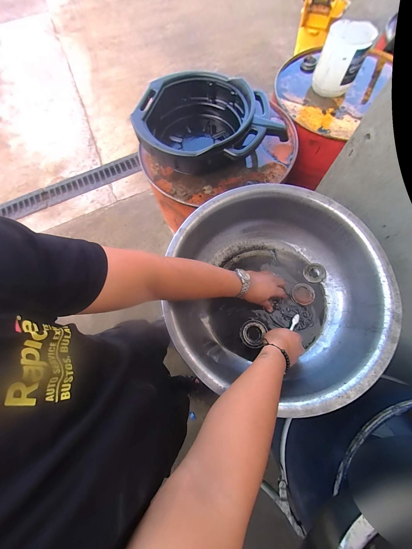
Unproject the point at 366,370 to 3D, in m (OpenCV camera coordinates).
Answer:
(0.308, 0.184, 0.391)

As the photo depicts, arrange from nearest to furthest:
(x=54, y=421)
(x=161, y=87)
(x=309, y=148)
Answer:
1. (x=54, y=421)
2. (x=161, y=87)
3. (x=309, y=148)

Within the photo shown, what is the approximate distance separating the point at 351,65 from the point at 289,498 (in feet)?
4.69

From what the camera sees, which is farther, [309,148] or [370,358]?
[309,148]

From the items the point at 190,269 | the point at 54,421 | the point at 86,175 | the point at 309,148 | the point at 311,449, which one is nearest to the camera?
the point at 54,421

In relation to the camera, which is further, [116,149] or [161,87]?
[116,149]

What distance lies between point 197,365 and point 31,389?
0.28 metres

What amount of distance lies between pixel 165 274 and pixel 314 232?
1.447 feet

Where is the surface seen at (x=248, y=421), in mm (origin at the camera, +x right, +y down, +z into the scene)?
(58, 200, 278)

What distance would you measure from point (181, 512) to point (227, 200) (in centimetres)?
53.6

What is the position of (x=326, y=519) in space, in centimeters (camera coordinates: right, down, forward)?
(20.4, 41.6, 34.6)

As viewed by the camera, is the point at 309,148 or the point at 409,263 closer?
the point at 409,263

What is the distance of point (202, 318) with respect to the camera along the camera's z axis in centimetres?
56.3

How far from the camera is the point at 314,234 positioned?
56.2 centimetres

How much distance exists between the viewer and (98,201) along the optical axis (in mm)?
1724

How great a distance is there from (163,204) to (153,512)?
783 mm

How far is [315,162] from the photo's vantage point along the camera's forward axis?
2.723 feet

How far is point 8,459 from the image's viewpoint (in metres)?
0.14

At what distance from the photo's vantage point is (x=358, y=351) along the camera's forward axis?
429mm

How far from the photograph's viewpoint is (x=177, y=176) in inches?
27.01

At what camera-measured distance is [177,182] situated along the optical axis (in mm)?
694

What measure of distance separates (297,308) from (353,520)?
1.227ft

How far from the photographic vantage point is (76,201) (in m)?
1.75
